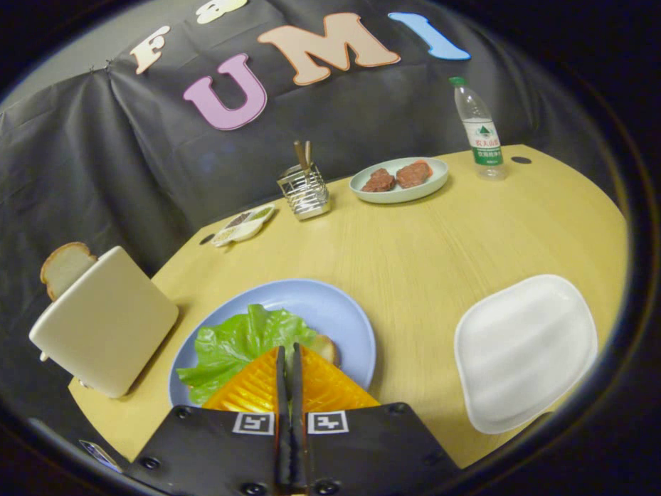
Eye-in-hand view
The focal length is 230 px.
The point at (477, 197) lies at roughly 34 cm from the camera.
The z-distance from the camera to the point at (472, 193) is 35 cm.
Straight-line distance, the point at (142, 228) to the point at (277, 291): 84 cm.
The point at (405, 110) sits 58 cm from the camera.
